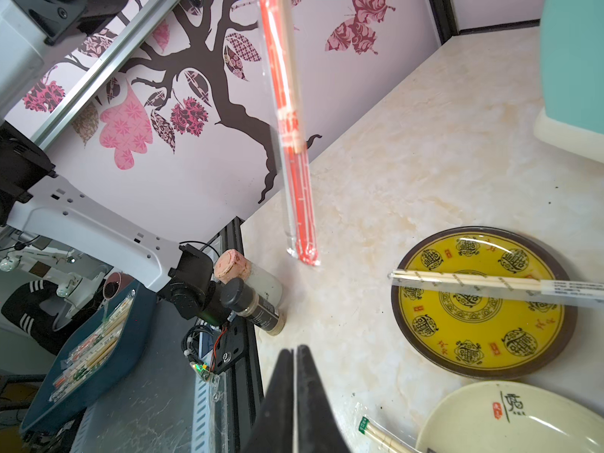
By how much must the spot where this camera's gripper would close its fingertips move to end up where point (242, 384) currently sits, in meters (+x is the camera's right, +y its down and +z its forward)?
(-0.015, -0.004, -0.021)

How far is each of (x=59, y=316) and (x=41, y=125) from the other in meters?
1.226

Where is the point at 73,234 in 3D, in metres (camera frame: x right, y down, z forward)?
(-0.289, 0.009, 0.311)

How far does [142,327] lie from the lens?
0.606 m

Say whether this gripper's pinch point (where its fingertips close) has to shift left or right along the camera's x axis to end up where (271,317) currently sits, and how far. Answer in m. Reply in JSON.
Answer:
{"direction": "left", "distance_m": 0.044}

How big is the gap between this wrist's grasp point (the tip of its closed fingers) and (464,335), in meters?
0.230

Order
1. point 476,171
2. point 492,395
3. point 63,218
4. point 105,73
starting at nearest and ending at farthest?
point 492,395 → point 63,218 → point 476,171 → point 105,73

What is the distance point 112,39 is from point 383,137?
58.3 centimetres

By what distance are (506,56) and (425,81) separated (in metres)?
0.148

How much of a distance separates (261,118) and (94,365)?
0.685 metres

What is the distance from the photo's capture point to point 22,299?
50.18 inches

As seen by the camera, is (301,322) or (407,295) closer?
(407,295)

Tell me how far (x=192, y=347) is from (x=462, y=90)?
2.226 ft

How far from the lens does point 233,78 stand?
1.919 feet

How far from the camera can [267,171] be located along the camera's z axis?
0.715 meters

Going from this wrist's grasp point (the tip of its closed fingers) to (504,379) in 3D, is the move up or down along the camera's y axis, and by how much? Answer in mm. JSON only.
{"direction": "down", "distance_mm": 68}

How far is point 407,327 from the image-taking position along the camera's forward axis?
0.279 m

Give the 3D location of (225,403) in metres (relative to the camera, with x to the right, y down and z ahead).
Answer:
(-0.111, 0.238, 0.371)

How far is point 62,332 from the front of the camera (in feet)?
4.164

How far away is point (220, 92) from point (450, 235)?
21.98 inches

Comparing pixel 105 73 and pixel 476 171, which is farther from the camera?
pixel 105 73

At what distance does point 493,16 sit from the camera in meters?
0.550

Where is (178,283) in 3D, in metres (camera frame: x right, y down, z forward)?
(-0.185, 0.079, 0.376)

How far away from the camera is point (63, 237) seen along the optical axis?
308mm

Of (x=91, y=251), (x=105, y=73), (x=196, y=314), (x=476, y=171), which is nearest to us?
(x=91, y=251)

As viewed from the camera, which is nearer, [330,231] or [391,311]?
[391,311]

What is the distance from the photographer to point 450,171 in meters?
0.382
